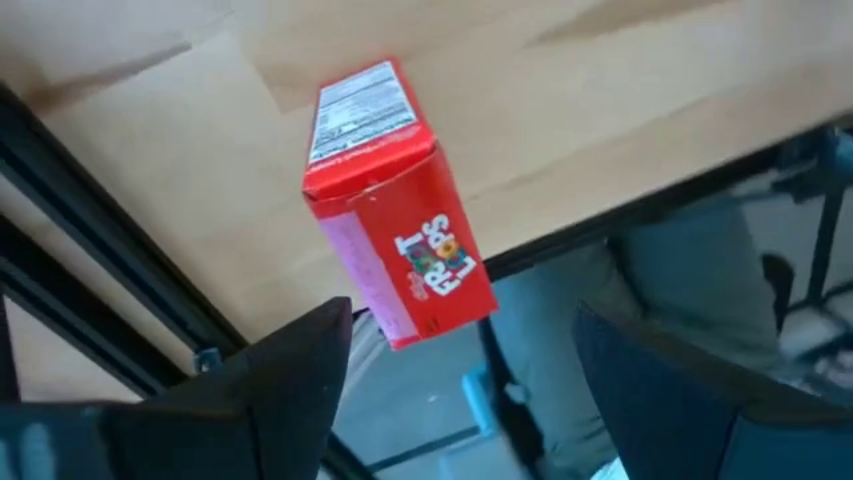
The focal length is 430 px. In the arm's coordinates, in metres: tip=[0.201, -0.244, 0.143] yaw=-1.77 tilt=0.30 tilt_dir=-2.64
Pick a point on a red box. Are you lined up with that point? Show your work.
Red box: at (401, 200)
Where the gripper would land: (439, 245)
Offset right in the picture ≈ -0.012 m
Offset up in the picture ≈ 0.017 m
Picture right, in the arm's axes = (cos(yaw), sin(yaw)) = (cos(-1.77), sin(-1.77)) = (-0.198, -0.980)
Picture up, in the arm's axes = (-sin(yaw), cos(yaw)) = (0.980, -0.198)
Move = offset right × picture right + offset up × picture up = -0.012 × (-0.198, -0.980) + 0.017 × (0.980, -0.198) = (0.019, 0.008) m
Target = tip + move = (0.201, -0.244) + (0.019, 0.008) = (0.220, -0.236) m
Distance to move = √(0.019² + 0.008²) = 0.021 m
Lined up (within 0.02 m)? 0.021 ≥ 0.02, so no
